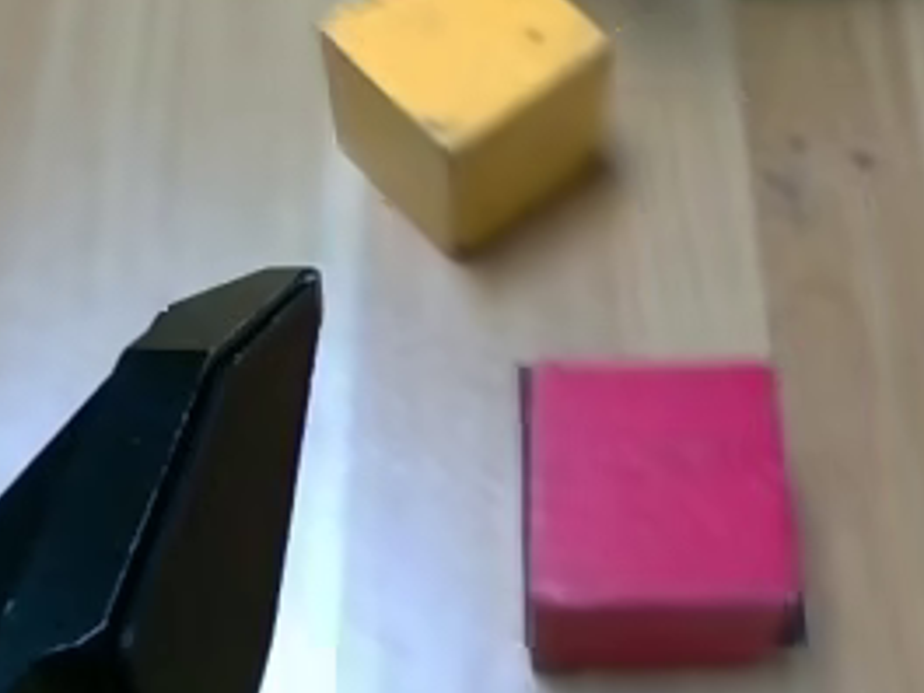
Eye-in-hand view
[request] how wide the red block at pixel 659,512 is, in inches?
[reply] 1.6 inches.
